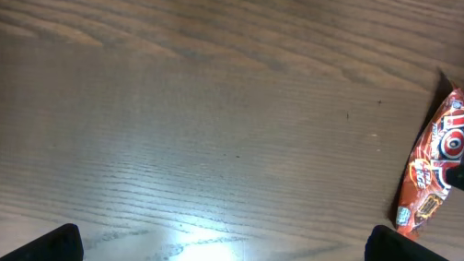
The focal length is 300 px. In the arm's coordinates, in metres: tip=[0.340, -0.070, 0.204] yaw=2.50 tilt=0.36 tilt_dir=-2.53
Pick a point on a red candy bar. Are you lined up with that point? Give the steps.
Red candy bar: at (439, 148)
Going straight down, the gripper lands at: (196, 145)
Gap right in the picture ≈ 0.261 m
Gap up in the picture ≈ -0.002 m
Picture right, in the arm's axes = (cos(yaw), sin(yaw)) = (cos(2.50), sin(2.50)) = (-0.801, 0.598)
Picture up, in the arm's axes = (-sin(yaw), cos(yaw)) = (-0.598, -0.801)
Move = gap right * picture right + gap up * picture up = 0.261 * (-0.801, 0.598) + (-0.002) * (-0.598, -0.801) = (-0.208, 0.158) m
Target = tip + move = (0.340, -0.070) + (-0.208, 0.158) = (0.132, 0.088) m
Distance to move = sqrt((-0.208)^2 + 0.158^2) = 0.261 m
Lined up (within 0.02 m)? 0.261 >= 0.02, so no
